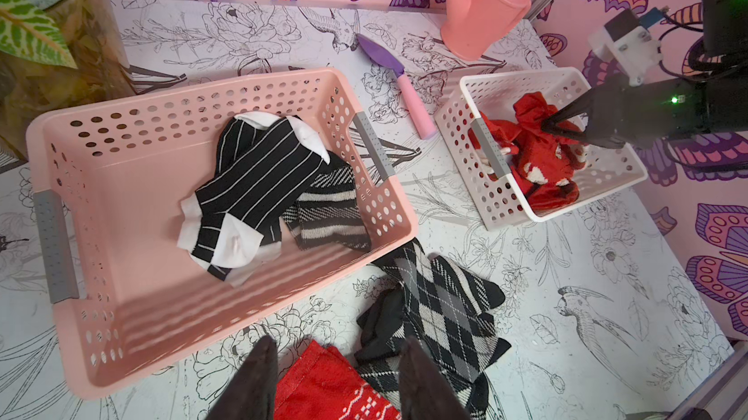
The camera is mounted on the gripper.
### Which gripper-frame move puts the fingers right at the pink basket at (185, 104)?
15.4 centimeters left, 1.6 centimeters up and 24.2 centimeters forward in the hand's frame.

